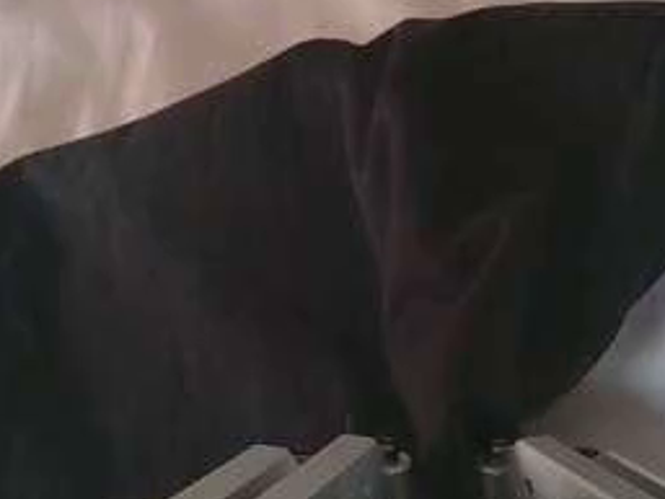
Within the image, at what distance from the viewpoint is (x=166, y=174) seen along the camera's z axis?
0.294 metres

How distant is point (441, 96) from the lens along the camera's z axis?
225 mm

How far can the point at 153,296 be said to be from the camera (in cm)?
28.5

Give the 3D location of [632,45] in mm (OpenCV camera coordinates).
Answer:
(63, -43, 209)

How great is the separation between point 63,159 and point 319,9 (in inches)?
3.85

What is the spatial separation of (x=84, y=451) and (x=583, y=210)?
0.158 metres

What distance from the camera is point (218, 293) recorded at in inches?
10.56

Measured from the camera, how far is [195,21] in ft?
1.224

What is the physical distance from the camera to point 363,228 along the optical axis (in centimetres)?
24.1

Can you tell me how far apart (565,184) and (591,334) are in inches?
1.24

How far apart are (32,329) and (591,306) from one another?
187 mm

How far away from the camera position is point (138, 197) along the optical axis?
0.984 ft

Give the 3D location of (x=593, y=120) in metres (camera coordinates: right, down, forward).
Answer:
(0.055, -0.027, 0.208)

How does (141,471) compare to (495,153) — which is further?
(141,471)

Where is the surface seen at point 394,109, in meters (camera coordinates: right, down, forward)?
(0.014, -0.032, 0.228)

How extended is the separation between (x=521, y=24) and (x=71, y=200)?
16.4 centimetres

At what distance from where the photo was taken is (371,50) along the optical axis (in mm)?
247

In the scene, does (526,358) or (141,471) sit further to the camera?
(141,471)

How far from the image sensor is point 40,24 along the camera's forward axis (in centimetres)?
44.5

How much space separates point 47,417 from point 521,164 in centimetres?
16.4
